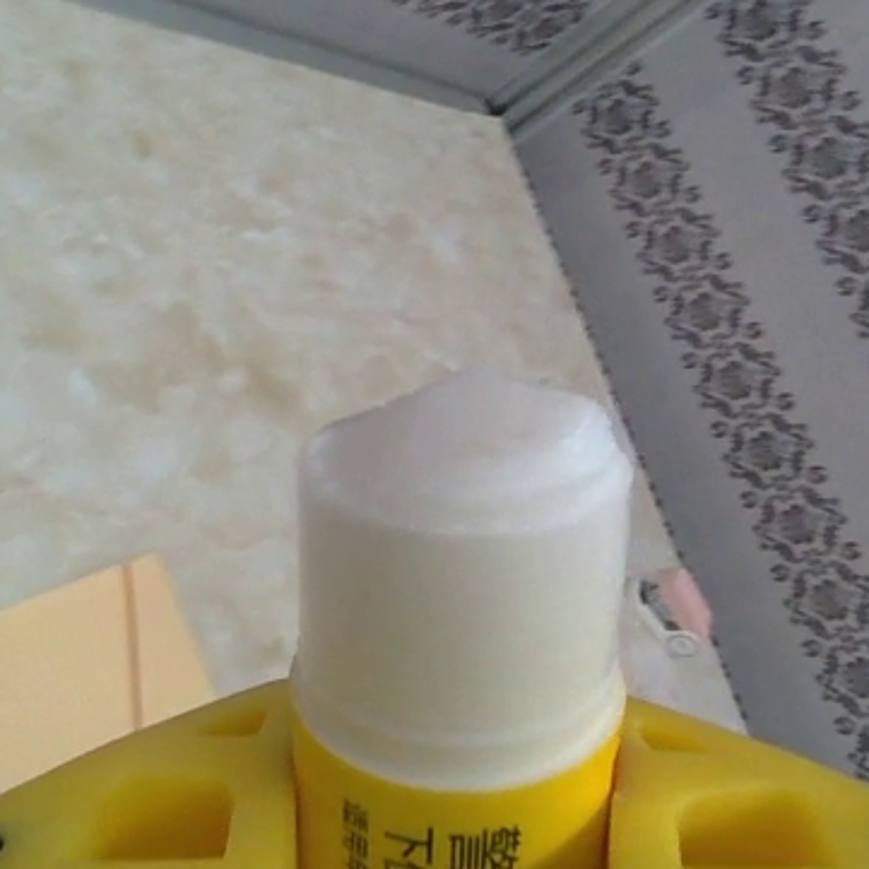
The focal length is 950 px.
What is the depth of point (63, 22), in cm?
47.4
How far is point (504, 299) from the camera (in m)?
0.677
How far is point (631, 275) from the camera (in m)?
0.790
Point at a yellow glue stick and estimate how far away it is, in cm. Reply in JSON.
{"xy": [458, 692], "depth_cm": 6.2}
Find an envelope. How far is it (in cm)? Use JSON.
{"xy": [15, 692], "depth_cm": 33.0}
